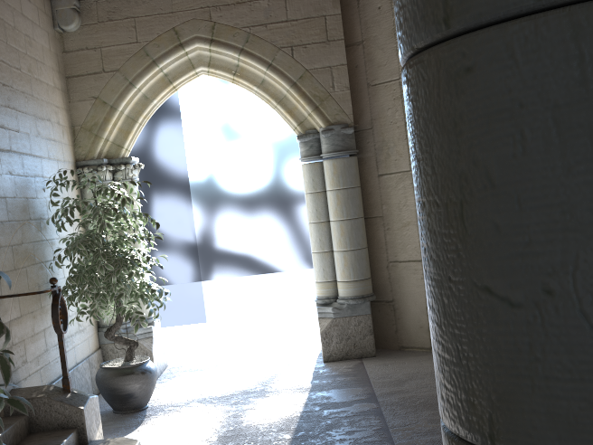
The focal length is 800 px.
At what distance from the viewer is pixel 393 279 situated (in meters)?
6.19

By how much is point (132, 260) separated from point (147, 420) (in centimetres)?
99

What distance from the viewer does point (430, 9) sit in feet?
1.50

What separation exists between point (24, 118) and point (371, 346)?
9.76 ft

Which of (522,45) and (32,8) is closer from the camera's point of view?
(522,45)

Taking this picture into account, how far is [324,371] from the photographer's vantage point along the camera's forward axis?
18.8 feet

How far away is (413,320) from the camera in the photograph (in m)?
6.09

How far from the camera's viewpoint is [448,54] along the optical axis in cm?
45

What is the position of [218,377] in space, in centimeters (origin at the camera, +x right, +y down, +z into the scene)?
(-58, 116, 593)

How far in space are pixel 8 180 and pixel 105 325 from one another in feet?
6.01

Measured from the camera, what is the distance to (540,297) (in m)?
0.42

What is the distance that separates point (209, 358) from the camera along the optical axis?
6.76 meters

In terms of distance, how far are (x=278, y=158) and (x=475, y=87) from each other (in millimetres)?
7505

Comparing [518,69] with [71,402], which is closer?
[518,69]

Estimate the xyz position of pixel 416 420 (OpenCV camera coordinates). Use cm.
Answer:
(63, 105, 426)

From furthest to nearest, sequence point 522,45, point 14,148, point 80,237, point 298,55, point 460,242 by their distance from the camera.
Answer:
point 298,55
point 80,237
point 14,148
point 460,242
point 522,45

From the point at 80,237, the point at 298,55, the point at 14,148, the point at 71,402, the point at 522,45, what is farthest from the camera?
the point at 298,55

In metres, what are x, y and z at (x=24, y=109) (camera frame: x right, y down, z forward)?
(-1.71, -0.71, 4.98)

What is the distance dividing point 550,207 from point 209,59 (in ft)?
19.6

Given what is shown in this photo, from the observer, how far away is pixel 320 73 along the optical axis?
603 cm

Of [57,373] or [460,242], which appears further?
[57,373]

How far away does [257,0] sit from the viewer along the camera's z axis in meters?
6.02

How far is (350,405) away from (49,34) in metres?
3.37
